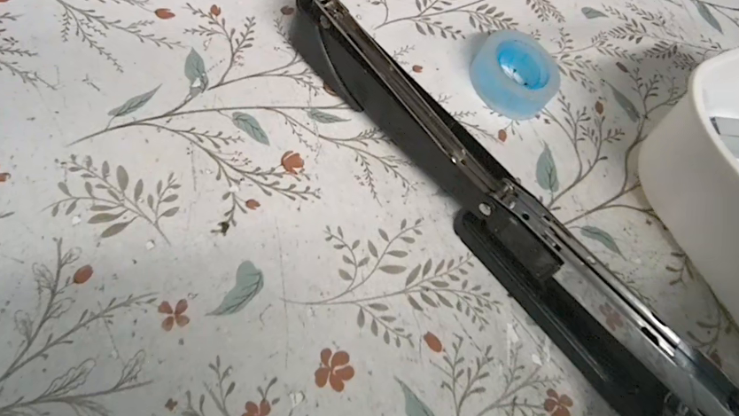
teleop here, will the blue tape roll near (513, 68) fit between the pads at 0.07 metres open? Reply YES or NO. YES
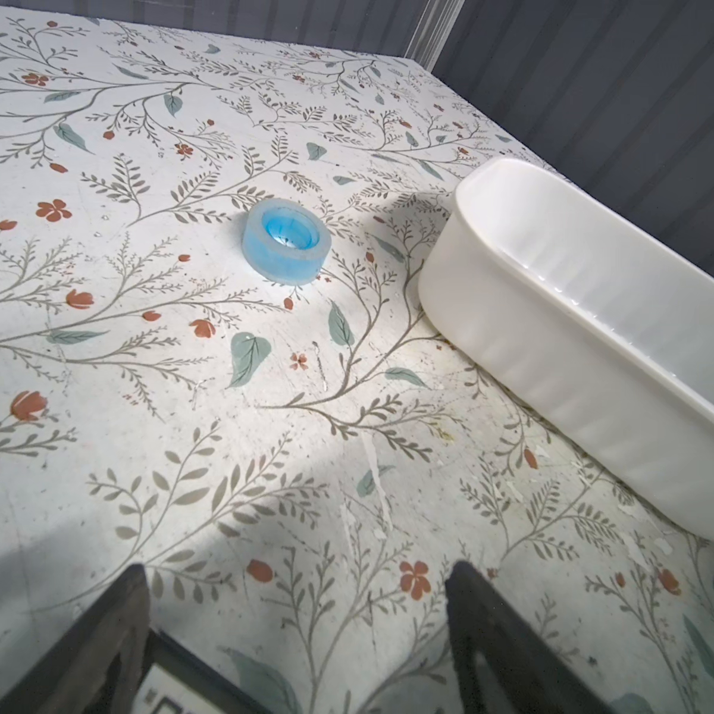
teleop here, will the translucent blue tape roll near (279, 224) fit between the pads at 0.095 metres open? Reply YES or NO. YES
